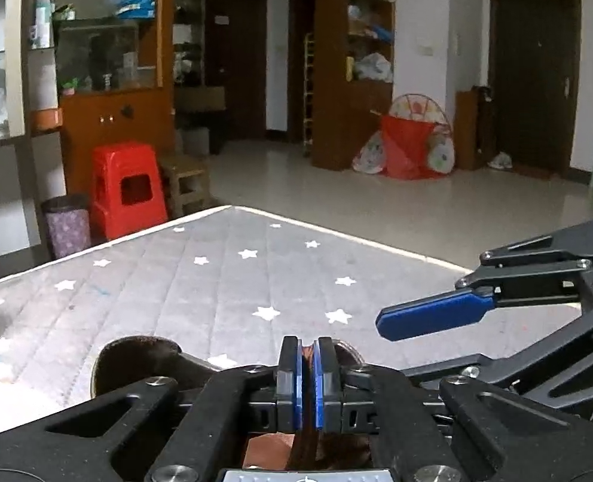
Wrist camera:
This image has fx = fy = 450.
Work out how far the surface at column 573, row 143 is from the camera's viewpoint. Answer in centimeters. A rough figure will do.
376 cm
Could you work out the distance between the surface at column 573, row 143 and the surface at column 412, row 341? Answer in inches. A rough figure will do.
174 in
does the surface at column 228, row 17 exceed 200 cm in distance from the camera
yep
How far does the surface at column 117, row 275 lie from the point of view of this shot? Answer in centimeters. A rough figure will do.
51 cm
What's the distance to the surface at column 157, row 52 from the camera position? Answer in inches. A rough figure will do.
99 in
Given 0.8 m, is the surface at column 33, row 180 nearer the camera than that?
nope
